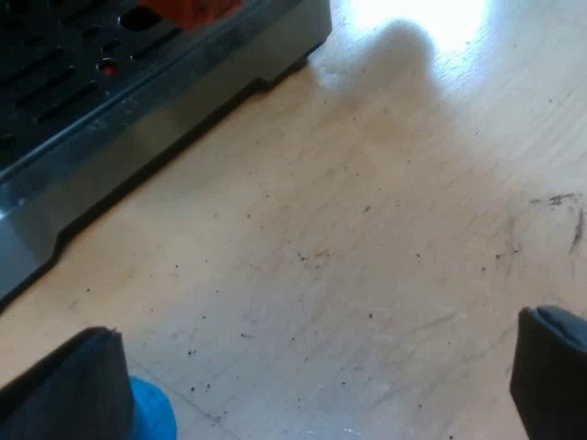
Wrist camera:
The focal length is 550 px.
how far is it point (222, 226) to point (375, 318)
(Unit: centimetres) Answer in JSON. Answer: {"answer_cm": 9.6}
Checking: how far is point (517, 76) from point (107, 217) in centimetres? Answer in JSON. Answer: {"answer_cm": 30.2}
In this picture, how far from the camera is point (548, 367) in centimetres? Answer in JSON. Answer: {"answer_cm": 10.1}
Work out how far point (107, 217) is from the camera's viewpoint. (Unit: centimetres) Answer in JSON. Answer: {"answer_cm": 29.9}
